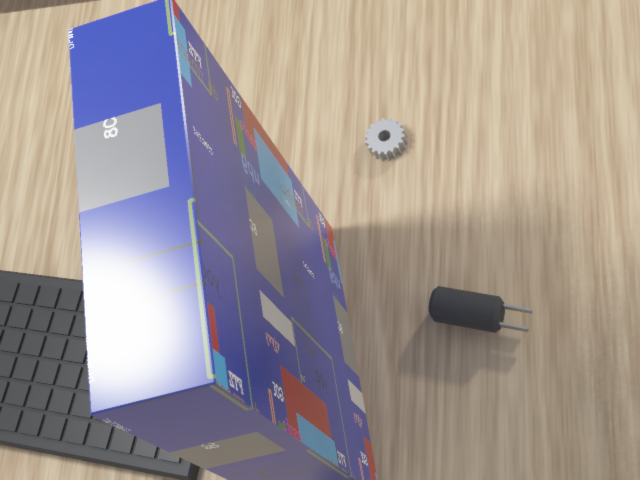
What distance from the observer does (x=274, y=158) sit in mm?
611

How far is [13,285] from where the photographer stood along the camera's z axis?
0.78 meters

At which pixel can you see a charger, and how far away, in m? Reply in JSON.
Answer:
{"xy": [471, 310], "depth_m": 0.657}

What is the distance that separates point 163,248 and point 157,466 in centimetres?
30.4

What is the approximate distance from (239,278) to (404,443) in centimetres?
24.3

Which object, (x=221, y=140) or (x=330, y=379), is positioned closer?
(x=221, y=140)

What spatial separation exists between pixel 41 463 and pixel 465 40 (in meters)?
0.44

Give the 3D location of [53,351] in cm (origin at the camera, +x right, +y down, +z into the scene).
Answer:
(-19.7, 8.2, 74.6)

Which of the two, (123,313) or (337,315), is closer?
(123,313)

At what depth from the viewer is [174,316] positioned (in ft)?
1.37

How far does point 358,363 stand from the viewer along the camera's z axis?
27.29 inches

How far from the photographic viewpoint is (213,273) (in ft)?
1.43

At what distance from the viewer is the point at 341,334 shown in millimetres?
668

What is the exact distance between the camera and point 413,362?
682 millimetres

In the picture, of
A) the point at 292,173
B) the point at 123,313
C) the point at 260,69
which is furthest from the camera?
the point at 260,69

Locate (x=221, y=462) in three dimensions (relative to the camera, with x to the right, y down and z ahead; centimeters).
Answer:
(-5.0, 11.3, 51.2)

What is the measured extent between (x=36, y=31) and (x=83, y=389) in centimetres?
34.9

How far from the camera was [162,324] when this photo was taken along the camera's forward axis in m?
0.42
